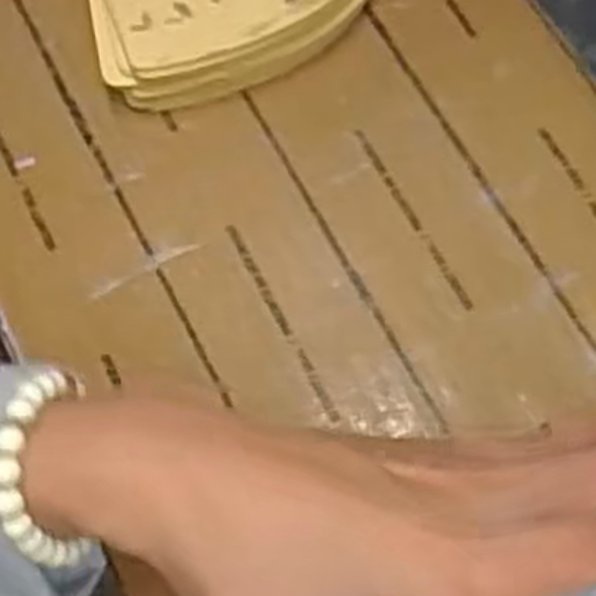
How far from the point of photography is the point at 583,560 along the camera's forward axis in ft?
0.824

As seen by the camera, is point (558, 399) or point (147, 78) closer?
point (558, 399)

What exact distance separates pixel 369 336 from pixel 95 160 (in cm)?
13.5

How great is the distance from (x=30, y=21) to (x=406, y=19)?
0.516 ft

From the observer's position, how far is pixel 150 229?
43.4 cm

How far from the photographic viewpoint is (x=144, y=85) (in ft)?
1.475

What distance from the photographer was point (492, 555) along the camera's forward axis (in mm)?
259

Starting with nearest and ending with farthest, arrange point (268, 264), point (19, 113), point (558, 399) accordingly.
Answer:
point (558, 399)
point (268, 264)
point (19, 113)

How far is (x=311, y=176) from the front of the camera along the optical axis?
0.432 metres

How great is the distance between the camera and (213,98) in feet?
1.492

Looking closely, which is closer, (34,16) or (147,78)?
(147,78)

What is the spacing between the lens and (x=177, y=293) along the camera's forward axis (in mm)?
416

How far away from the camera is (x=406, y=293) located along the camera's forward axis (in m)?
0.403

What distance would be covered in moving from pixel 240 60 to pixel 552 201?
0.133 meters

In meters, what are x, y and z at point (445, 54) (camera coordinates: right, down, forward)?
(0.061, -0.099, 0.461)

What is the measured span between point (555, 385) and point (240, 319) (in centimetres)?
11.6

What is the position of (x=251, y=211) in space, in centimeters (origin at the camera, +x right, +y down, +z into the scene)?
(-1.7, -3.2, 43.2)

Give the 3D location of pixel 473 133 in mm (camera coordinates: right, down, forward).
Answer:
(69, -64, 438)

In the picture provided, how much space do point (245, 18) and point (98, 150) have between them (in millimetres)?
77

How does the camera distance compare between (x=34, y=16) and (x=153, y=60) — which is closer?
(x=153, y=60)

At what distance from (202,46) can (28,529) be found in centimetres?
22.5

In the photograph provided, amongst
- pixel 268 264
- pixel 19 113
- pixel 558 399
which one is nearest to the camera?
pixel 558 399

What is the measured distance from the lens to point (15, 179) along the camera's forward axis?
453 mm
